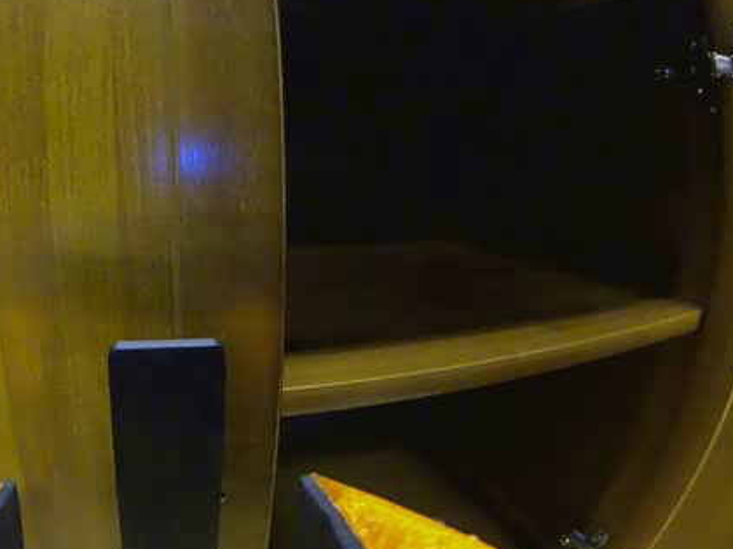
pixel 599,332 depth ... 26 cm
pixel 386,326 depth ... 27 cm
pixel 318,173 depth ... 47 cm
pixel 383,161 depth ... 49 cm
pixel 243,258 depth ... 17 cm
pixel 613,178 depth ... 36 cm
